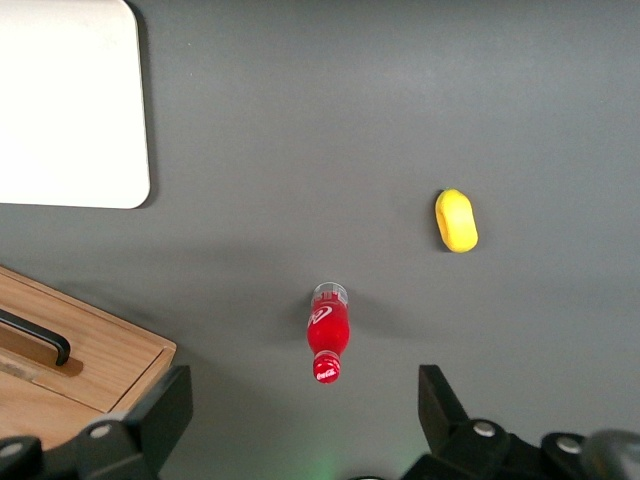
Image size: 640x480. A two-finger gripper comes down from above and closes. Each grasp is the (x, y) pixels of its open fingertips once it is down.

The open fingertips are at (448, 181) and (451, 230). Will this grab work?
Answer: No

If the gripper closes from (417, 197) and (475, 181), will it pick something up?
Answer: No

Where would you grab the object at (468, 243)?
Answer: [[431, 225], [474, 214]]

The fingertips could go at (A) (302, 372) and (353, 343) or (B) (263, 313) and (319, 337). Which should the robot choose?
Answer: A

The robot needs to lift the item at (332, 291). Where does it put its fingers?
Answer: [[304, 349], [348, 350]]

